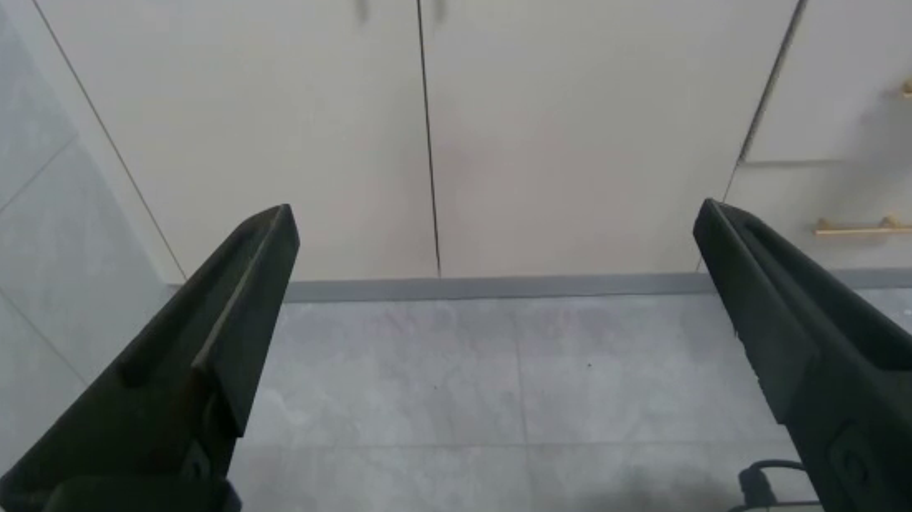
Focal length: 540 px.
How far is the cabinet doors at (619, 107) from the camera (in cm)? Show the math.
Real size ≈ 41.7 cm
Opposite edges: (428, 107), (755, 107)
Size in pixels = 755 - 428 = 327 px
Distance = focal length · real size / size in pixels = 540 · 41.7 / 327 = 68.9 cm
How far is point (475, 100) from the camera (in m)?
0.672
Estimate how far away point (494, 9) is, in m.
0.594
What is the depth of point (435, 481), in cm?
77.6
